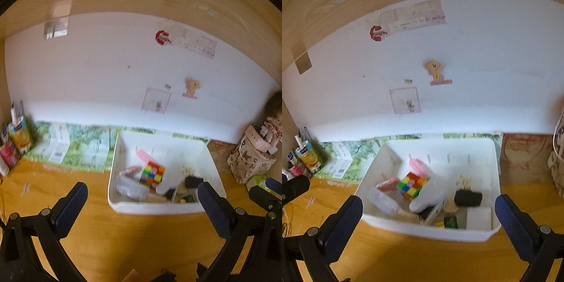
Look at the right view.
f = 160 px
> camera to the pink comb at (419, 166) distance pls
44.9 centimeters
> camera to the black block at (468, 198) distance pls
30.7 centimeters
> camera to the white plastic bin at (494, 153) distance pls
34.5 centimeters
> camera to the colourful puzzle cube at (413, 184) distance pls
36.3 centimeters
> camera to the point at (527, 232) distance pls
5.8 centimeters
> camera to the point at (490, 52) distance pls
26.4 centimeters
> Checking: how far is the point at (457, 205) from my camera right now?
32.0 centimeters
